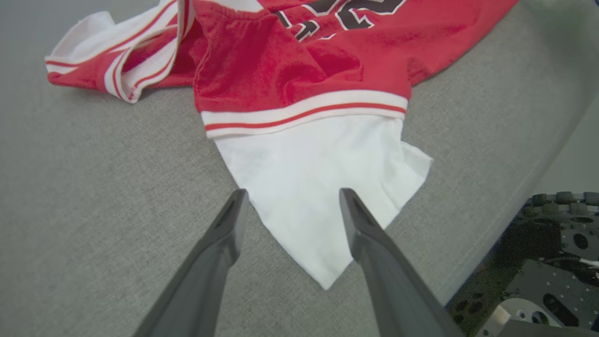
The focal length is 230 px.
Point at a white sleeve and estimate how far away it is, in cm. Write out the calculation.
Position in the image: (299, 159)
Edge pixels: (262, 221), (391, 118)
Apparent span = sqrt((391 - 262)^2 + (221 - 118)^2) = 165 px
True span: about 11.9 cm
Distance from the camera = focal length * true span / apparent span = 230 * 11.9 / 165 = 16.6 cm
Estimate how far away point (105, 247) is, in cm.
14.7
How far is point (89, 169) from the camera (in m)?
0.167
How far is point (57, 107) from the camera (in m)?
0.193
